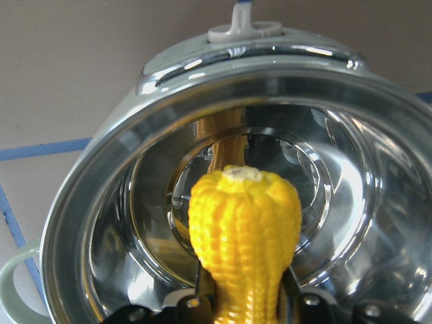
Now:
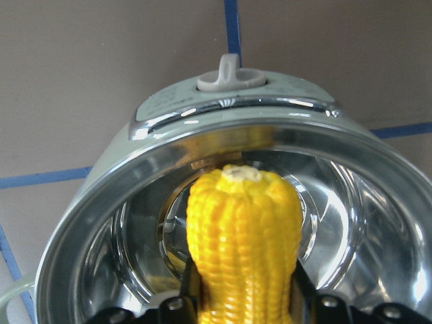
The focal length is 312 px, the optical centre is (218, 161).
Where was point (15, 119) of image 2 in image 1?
[17, 87]
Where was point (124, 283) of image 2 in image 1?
[130, 252]
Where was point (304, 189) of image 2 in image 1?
[318, 157]
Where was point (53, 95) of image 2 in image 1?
[55, 61]
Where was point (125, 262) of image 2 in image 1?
[132, 229]
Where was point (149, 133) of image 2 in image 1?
[156, 86]
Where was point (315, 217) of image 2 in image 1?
[329, 186]
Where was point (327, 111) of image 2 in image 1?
[349, 61]
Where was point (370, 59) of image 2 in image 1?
[390, 19]
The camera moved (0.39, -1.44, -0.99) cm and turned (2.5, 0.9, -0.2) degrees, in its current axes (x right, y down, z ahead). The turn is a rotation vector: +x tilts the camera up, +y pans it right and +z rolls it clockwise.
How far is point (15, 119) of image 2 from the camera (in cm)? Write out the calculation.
Same point in image 1: (17, 87)
Lens distortion: small
Corrected for the turn = (17, 87) rotated by (-2.5, -0.9, 0.2) degrees = (12, 100)
Shift in y = 100 − 119 = -19 px
Pixels from centre = 100 − 161 = -61 px
Depth = (focal length × move down − pixels from centre × move ahead) ÷ shift = (312 × (-1.44) − (-61) × (-0.99)) ÷ (-19) = (-449.28 − 60.39) ÷ (-19) = -509.67 ÷ (-19) = 26.8 cm
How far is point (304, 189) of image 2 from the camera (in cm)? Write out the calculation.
Same point in image 1: (318, 157)
Lens distortion: small
Corrected for the turn = (318, 157) rotated by (-2.5, -0.9, 0.2) degrees = (313, 171)
Shift in y = 171 − 189 = -18 px
Pixels from centre = 171 − 161 = 10 px
Depth = (focal length × move down − pixels from centre × move ahead) ÷ shift = (312 × (-1.44) − 10 × (-0.99)) ÷ (-18) = (-449.28 − (-9.9)) ÷ (-18) = -439.38 ÷ (-18) = 24.4 cm
